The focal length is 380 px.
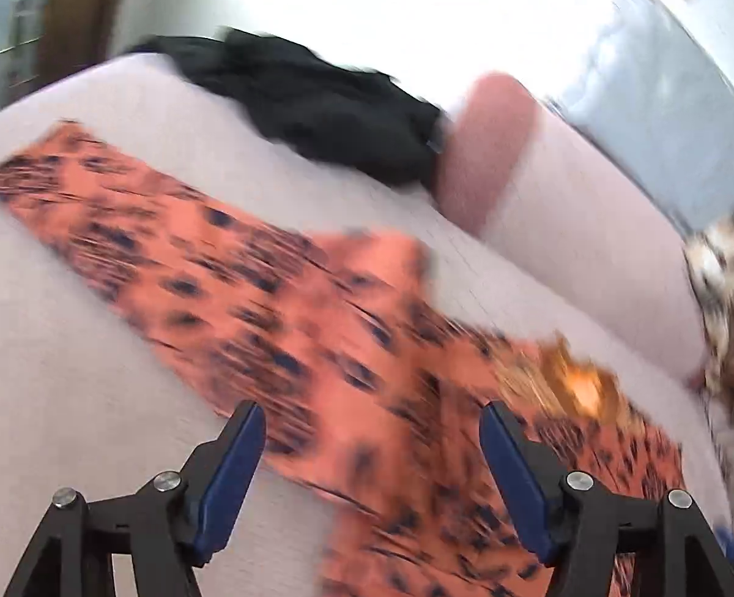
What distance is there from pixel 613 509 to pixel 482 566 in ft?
0.526

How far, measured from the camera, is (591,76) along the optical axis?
490mm

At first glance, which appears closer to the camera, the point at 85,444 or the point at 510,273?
the point at 85,444

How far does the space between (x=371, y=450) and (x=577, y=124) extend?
2.068 ft

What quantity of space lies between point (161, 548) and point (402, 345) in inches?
6.40

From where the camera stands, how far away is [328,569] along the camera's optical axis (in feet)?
0.491

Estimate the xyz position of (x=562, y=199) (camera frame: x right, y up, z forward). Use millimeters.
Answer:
(286, 146, 486)

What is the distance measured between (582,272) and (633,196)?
0.173 metres

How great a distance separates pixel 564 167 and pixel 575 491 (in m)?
0.530

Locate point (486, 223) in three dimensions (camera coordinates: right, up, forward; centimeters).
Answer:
(17.2, 10.8, 51.7)

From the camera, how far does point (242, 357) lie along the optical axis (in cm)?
20.0

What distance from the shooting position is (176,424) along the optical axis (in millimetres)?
166

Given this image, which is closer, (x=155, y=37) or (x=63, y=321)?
(x=63, y=321)

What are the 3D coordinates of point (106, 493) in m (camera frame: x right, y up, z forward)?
(-0.121, -0.089, 0.124)

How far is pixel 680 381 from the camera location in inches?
22.84

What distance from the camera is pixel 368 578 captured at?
147 millimetres

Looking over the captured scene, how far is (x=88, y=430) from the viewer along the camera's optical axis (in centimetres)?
13.8

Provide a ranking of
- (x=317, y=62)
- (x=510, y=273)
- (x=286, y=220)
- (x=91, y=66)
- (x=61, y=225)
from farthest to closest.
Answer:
(x=91, y=66) > (x=510, y=273) > (x=317, y=62) > (x=286, y=220) > (x=61, y=225)

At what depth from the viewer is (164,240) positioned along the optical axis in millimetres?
228

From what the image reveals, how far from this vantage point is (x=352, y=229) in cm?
34.6

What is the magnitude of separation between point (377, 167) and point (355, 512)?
14.38 inches

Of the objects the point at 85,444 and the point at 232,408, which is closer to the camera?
the point at 85,444

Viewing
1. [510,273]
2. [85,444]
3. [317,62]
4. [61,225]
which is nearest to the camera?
[85,444]
